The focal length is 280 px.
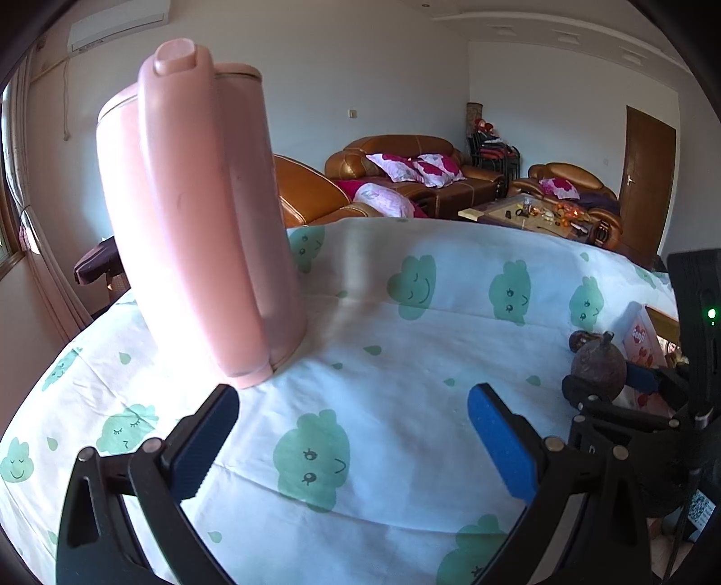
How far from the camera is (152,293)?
13.6cm

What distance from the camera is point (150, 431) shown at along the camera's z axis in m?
0.145

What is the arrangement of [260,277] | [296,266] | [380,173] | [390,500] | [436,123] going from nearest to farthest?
[390,500] < [260,277] < [296,266] < [380,173] < [436,123]

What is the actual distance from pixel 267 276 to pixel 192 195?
0.078 m

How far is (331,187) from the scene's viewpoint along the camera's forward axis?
1038mm

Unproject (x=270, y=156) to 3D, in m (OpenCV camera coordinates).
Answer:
(-0.057, -0.104, 0.163)

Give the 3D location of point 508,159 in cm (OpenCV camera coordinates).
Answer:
(219.3, -208.2, 300.6)

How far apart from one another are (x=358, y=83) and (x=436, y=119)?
142.5 centimetres

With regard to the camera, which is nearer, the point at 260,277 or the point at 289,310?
the point at 260,277

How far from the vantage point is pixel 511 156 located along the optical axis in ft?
9.903

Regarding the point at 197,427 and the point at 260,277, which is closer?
the point at 197,427

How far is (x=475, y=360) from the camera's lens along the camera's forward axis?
19.6 cm

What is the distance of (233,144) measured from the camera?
0.388 feet

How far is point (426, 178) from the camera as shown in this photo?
2228 millimetres

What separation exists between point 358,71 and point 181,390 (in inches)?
120.44

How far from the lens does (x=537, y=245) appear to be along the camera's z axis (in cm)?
22.8

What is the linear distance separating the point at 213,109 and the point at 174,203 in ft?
0.163

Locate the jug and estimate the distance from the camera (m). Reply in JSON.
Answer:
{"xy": [198, 216], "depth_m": 0.115}
